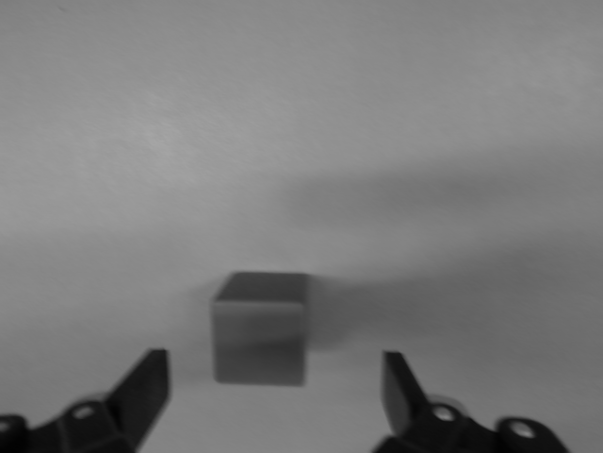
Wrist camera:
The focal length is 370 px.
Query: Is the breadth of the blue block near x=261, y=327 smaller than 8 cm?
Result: yes
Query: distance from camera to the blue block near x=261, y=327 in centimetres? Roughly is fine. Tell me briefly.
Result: About 19 cm from the camera.
